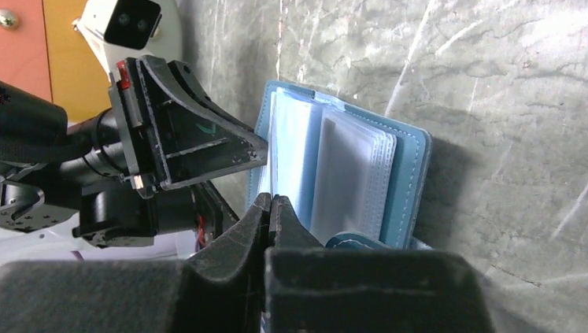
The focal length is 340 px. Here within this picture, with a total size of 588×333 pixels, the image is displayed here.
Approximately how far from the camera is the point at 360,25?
0.163 metres

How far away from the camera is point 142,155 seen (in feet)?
0.824

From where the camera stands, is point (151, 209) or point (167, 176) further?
point (151, 209)

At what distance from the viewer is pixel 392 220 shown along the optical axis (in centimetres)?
13.8

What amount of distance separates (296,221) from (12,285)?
8.2 cm

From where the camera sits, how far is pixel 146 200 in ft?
1.457

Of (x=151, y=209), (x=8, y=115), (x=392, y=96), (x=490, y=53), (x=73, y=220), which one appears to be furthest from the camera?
(x=151, y=209)

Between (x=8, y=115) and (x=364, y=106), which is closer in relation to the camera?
(x=364, y=106)

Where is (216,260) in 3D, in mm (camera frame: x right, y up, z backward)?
(-18, -21, -78)

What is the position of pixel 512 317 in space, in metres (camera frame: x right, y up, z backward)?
(0.070, -0.049, -0.111)

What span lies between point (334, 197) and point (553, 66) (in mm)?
103

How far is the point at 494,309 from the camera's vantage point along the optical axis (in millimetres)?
116

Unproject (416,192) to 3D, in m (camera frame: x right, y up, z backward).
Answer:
(0.045, -0.010, -0.128)

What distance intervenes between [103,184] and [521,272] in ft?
1.425

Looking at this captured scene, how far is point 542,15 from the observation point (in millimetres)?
95

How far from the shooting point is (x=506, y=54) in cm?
10.5

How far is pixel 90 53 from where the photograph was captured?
16.20 inches

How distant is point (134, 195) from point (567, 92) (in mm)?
438

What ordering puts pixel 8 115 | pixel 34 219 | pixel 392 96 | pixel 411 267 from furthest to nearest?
pixel 34 219 > pixel 8 115 > pixel 392 96 > pixel 411 267

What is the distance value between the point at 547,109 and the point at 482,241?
0.155 feet

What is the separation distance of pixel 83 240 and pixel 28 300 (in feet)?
1.442

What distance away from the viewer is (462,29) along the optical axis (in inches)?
4.60
